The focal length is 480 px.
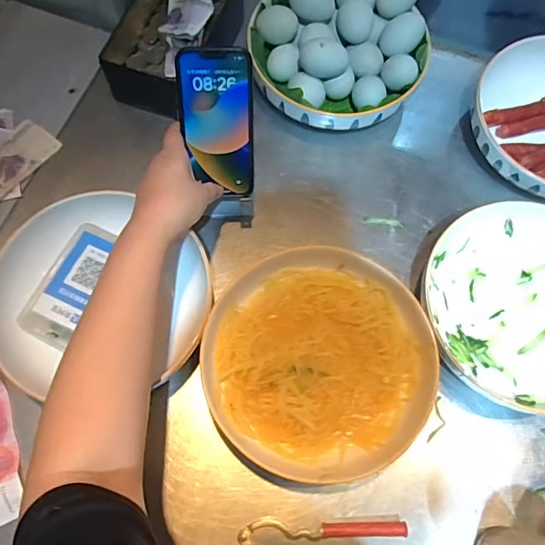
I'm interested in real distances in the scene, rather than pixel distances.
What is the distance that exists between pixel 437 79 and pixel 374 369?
0.43 meters

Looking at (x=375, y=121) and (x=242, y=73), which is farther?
(x=375, y=121)

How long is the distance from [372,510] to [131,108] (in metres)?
0.57

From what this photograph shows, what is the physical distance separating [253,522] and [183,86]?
43.7 centimetres

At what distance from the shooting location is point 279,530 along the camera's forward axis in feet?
1.54

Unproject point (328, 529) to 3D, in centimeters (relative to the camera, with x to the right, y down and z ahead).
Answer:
(5.4, 24.8, 46.0)

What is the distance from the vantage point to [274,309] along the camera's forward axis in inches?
20.36

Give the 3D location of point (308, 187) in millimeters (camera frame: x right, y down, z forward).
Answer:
(46, -108, 603)

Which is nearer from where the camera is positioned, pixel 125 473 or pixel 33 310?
pixel 125 473

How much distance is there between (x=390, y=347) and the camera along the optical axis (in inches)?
19.85

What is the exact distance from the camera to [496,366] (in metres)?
0.52

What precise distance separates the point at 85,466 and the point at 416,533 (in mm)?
339

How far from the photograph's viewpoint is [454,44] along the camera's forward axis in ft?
2.26

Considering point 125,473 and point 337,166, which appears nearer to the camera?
point 125,473

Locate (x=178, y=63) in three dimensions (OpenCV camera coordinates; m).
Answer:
(-0.091, -0.203, 0.465)

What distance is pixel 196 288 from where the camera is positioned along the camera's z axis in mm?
530

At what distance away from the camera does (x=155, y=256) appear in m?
0.41

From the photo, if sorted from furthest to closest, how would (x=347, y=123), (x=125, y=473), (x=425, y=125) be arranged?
(x=425, y=125)
(x=347, y=123)
(x=125, y=473)

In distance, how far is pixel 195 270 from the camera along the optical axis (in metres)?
0.53

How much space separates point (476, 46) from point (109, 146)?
535mm

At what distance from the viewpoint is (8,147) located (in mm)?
606

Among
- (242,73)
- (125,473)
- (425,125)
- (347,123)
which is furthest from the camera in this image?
(425,125)

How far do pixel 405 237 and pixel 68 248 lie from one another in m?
0.39
